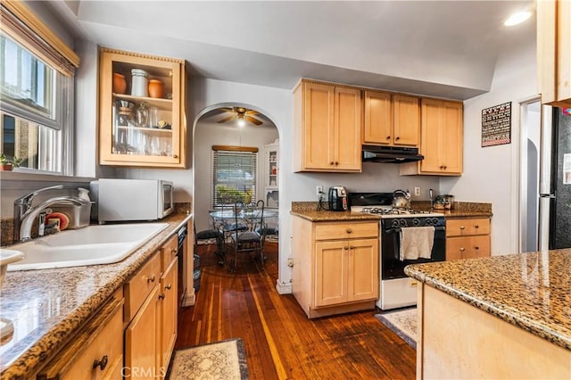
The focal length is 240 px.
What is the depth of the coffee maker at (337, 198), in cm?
251.4
